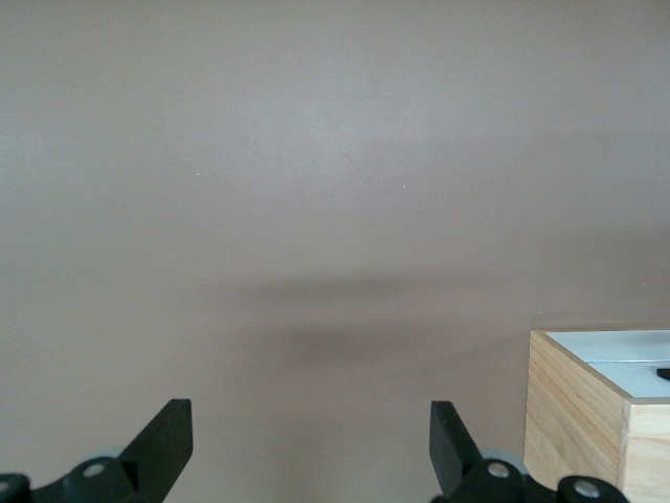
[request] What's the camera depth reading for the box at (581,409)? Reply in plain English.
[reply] The box at (581,409) sits about 17.2 inches away.
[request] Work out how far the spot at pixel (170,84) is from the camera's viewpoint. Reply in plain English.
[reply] About 20.1 inches from the camera.
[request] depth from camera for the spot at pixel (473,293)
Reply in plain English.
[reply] Somewhere near 21.6 inches.
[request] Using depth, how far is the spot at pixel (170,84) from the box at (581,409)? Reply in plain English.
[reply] It comes to 24.2 inches.
